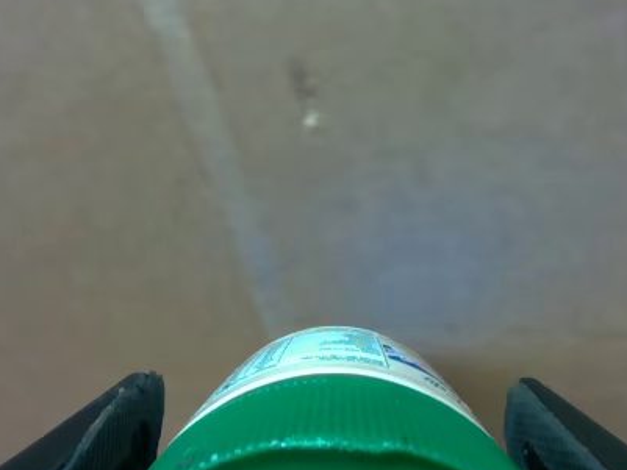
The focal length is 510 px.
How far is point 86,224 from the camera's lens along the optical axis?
0.210 metres

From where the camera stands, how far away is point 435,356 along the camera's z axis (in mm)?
182

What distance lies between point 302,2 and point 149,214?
98mm

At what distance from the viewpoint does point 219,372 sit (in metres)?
0.219

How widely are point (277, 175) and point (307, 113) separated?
0.081 feet

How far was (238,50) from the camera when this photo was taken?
15.9 centimetres

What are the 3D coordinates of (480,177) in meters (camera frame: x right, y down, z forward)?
(0.051, -0.018, 0.151)

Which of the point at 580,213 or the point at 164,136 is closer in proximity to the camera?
the point at 580,213

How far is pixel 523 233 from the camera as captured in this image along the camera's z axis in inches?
6.06

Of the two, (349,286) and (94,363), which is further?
(94,363)

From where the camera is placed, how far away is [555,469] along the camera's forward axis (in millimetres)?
74

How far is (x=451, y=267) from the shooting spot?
166mm

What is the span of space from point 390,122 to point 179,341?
130 millimetres

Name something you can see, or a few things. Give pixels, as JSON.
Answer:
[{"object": "green ribbed lid", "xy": [332, 436]}]

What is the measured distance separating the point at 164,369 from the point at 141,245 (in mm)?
60

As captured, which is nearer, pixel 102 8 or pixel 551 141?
pixel 551 141

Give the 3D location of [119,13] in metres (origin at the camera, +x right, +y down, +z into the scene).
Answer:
(-0.064, -0.073, 0.167)

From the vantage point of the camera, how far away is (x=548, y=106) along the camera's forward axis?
0.138 metres
